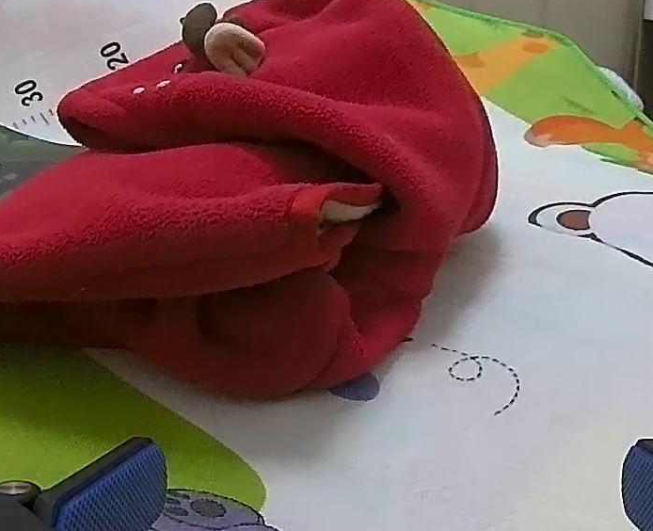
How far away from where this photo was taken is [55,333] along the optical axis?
283 millimetres

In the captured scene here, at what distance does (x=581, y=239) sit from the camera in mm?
394

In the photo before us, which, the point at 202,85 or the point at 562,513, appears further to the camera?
the point at 202,85

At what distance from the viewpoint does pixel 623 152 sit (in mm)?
721

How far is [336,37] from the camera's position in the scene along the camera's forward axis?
1.144 feet

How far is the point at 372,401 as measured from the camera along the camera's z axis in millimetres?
252

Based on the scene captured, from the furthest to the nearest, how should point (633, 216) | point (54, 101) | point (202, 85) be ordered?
1. point (54, 101)
2. point (633, 216)
3. point (202, 85)

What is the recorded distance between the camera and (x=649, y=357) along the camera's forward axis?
273mm

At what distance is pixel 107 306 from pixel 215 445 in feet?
0.233

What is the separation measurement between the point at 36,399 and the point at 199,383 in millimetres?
65

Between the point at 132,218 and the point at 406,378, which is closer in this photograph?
the point at 132,218

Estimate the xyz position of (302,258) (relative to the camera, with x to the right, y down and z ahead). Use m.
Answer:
(-0.008, -0.002, 0.227)

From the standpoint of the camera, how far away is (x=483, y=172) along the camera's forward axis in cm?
33.7

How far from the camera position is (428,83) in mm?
334

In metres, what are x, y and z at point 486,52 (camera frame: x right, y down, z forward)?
(0.201, -0.274, 0.854)

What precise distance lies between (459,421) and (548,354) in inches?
2.48

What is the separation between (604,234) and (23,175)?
42.0cm

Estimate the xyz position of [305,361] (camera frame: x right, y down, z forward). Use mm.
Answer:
(-8, 33, 245)

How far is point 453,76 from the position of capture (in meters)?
0.343

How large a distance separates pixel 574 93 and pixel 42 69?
0.613 meters

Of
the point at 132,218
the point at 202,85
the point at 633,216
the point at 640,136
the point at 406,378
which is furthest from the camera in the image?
the point at 640,136

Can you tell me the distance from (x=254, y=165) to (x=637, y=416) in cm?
17.9

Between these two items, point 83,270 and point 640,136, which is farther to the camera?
point 640,136
